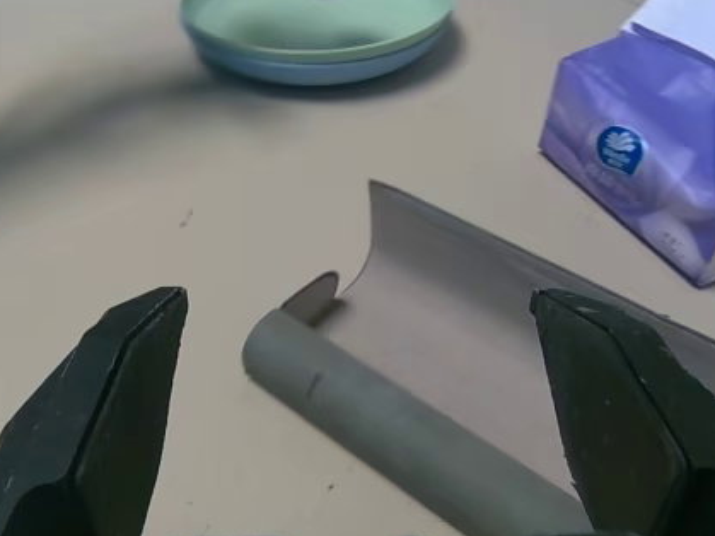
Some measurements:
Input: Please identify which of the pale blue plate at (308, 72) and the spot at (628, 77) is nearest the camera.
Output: The spot at (628, 77), by the look of it.
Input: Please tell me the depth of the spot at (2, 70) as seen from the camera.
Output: It's about 42.5 cm away.
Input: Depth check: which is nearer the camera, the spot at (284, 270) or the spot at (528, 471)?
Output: It's the spot at (528, 471).
